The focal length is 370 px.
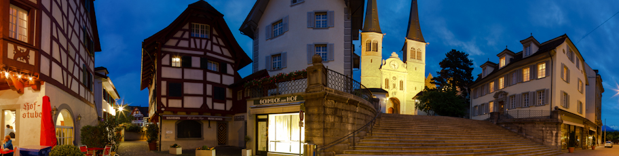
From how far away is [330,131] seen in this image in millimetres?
13546

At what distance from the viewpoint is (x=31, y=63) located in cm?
1262

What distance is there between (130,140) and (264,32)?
25.6 meters

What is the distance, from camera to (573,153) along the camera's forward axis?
24.1 meters

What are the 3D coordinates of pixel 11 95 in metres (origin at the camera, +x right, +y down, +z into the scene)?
(-10.44, 0.63, 13.05)

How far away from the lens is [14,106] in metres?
12.9

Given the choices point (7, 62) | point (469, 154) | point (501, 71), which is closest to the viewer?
point (7, 62)

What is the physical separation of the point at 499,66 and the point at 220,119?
2745cm

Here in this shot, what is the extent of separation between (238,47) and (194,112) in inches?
207

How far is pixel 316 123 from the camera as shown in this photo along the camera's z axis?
1340 centimetres

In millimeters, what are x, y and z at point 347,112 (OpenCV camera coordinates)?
(1545, 1369, 14659)

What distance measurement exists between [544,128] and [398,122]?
11.3 m

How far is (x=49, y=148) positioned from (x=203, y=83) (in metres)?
12.5

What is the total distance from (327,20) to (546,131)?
646 inches

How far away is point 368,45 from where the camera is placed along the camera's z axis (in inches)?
2463

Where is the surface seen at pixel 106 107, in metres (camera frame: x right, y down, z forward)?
(-18.14, 2.64, 33.16)

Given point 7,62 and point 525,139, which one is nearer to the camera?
point 7,62

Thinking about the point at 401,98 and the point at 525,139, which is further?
the point at 401,98

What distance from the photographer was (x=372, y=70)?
201 feet

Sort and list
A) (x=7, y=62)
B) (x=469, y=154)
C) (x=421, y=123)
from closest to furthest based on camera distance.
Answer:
(x=7, y=62) → (x=469, y=154) → (x=421, y=123)

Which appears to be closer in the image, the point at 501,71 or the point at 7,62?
the point at 7,62

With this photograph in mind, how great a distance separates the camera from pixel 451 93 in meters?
42.0

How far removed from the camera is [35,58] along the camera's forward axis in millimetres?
12780
